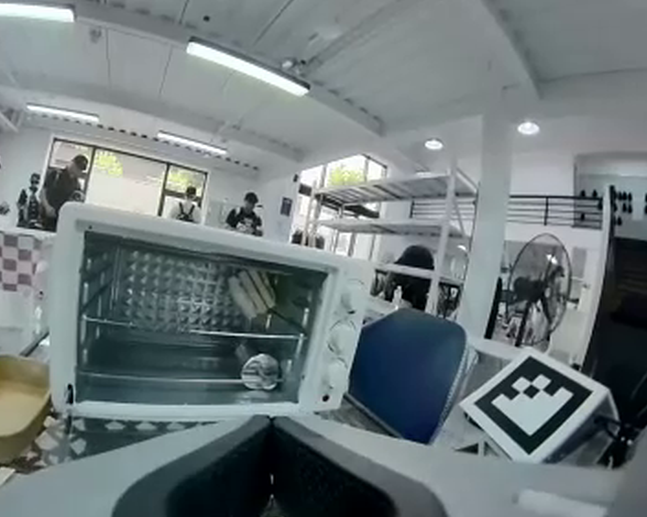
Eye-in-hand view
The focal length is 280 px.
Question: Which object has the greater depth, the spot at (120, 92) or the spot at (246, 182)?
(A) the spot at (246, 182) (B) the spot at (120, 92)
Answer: A

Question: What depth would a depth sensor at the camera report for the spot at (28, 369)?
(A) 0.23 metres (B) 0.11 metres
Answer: A

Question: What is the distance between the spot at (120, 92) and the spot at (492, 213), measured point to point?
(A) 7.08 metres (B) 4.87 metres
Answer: B

